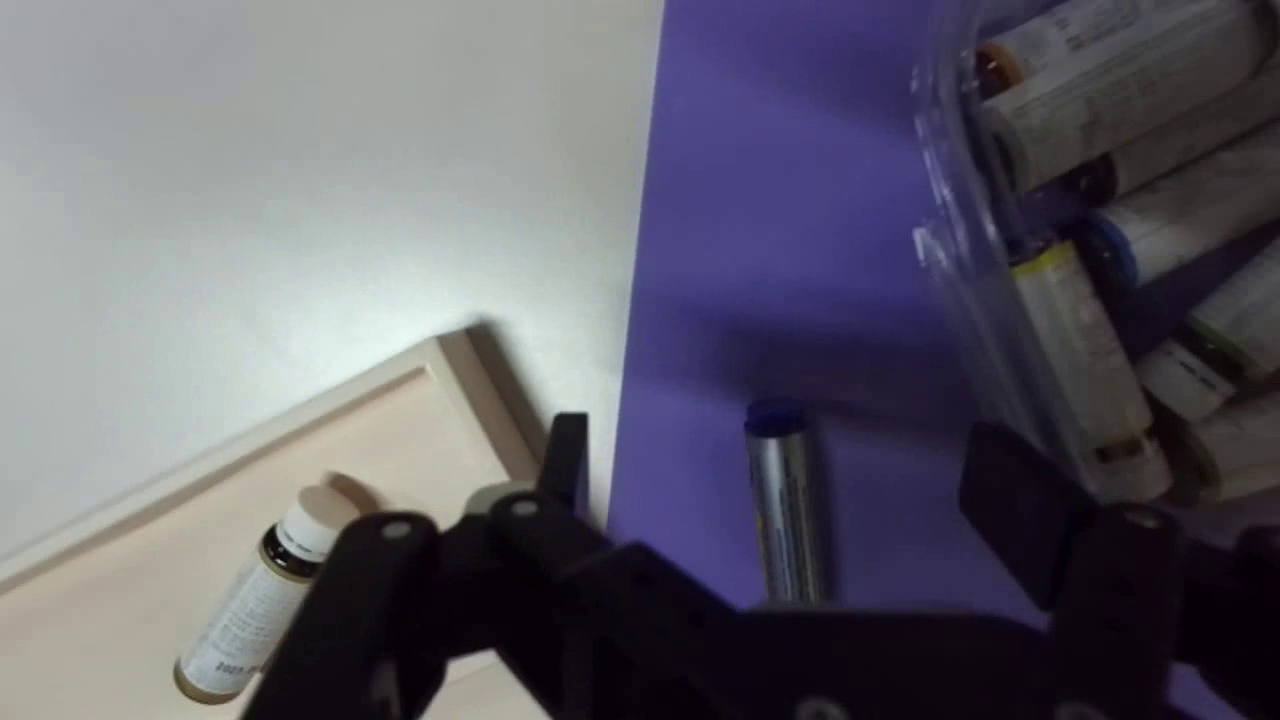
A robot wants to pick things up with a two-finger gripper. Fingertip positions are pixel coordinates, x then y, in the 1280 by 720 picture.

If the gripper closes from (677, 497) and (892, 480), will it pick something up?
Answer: Yes

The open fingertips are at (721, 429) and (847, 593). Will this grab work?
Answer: No

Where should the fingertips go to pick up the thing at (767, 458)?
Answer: [[719, 510], [852, 496]]

